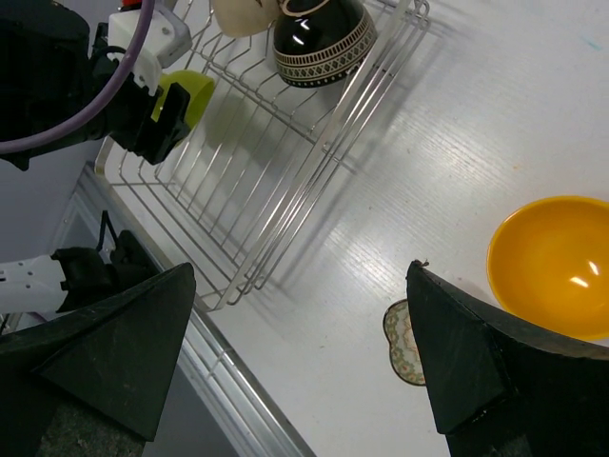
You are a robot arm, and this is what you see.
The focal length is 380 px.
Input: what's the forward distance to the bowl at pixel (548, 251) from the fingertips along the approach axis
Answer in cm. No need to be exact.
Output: ~11 cm.
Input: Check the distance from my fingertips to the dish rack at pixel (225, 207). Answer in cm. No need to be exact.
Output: ~42 cm.
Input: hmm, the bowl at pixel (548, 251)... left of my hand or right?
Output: Right.
